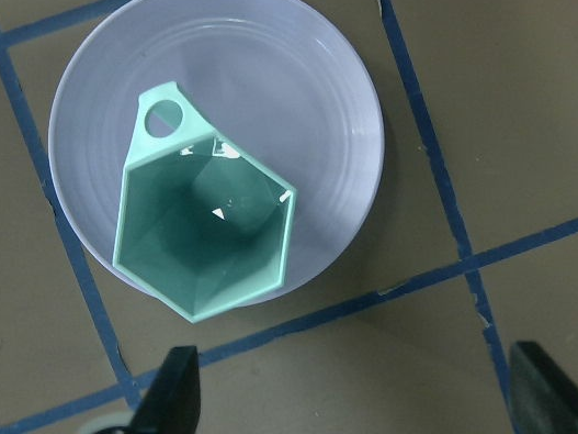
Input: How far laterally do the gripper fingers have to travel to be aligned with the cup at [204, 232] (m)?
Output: It comes to 0.082 m left.
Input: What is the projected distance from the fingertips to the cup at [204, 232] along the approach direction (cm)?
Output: Something like 16.7 cm.
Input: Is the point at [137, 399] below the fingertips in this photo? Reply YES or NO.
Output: YES.
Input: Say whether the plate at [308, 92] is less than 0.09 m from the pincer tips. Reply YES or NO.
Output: NO.
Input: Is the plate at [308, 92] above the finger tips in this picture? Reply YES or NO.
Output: YES.
